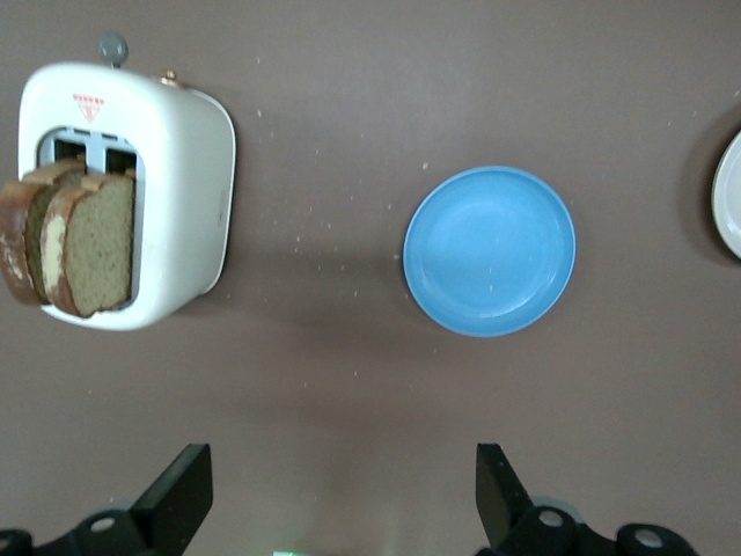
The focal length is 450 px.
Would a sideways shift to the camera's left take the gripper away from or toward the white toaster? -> toward
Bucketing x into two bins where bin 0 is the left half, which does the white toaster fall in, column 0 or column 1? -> column 0
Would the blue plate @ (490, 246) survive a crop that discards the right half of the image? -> no
